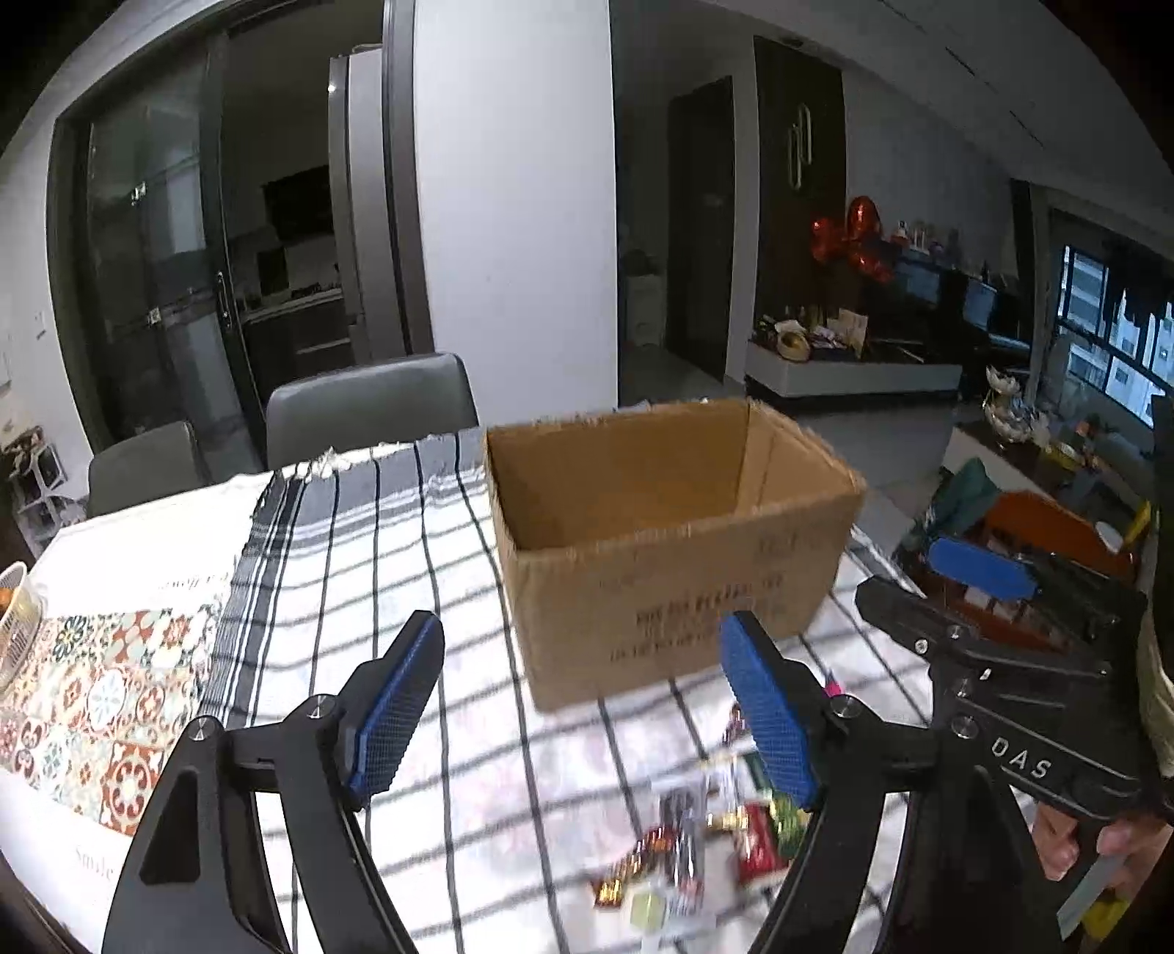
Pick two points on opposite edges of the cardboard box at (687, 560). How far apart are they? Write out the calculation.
Actual size ≈ 20.4 cm
Edges: (663, 405), (705, 667)
Apparent size = √((705 - 663)² + (667 - 405)²) = 265 px
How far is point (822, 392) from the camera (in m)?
2.231
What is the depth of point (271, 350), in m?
2.604
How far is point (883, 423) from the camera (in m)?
2.380
